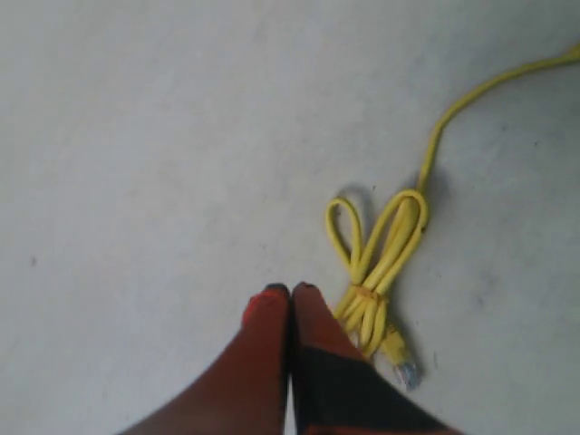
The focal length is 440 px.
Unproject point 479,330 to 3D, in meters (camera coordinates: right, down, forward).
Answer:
(0.101, 0.070, 0.237)

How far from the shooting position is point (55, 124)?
302 mm

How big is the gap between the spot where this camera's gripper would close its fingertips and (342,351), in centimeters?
3.7

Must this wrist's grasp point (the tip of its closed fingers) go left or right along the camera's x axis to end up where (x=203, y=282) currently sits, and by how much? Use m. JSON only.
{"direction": "left", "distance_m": 0.052}

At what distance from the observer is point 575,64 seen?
0.814 ft

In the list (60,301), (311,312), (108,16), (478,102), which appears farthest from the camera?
(108,16)

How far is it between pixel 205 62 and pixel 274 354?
0.803 feet

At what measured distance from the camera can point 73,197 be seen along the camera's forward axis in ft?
0.95

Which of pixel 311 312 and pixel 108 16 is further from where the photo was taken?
pixel 108 16

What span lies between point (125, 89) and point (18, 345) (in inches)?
6.92

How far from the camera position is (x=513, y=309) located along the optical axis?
0.772 ft

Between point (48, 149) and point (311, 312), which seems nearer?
point (311, 312)

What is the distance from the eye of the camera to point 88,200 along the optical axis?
0.29 metres

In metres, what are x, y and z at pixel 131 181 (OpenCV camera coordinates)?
(-0.100, -0.010, 0.286)

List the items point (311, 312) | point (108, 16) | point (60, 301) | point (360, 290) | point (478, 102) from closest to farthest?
point (311, 312)
point (360, 290)
point (478, 102)
point (60, 301)
point (108, 16)

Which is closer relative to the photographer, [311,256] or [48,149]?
[311,256]

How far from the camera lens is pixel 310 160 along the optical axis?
0.27 metres

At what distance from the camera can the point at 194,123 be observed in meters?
0.28

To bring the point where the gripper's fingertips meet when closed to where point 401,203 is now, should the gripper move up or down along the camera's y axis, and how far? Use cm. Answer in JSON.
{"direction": "up", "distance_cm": 2.9}

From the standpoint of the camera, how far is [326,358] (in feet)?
0.26

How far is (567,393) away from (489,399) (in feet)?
0.12

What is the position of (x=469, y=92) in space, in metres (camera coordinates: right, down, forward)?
(0.103, -0.059, 0.255)

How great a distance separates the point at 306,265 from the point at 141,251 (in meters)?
0.10

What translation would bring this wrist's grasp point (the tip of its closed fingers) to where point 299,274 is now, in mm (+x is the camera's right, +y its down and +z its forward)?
(5, 13, 139)

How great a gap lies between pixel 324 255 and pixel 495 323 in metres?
0.10

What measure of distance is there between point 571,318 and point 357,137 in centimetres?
14.6

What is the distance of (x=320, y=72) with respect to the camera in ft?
0.90
